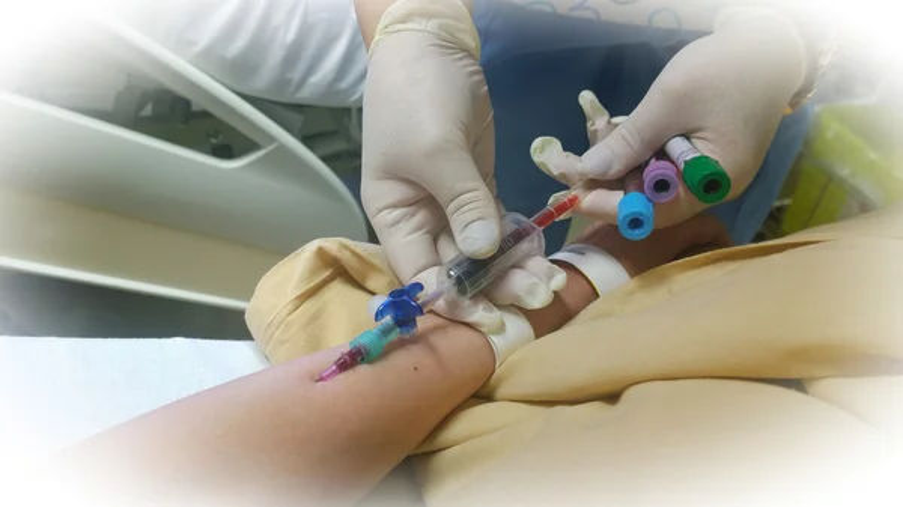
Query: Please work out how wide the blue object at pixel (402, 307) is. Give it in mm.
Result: 21
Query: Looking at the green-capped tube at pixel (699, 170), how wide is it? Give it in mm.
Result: 17
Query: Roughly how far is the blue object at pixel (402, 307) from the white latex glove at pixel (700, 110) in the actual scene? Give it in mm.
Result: 179
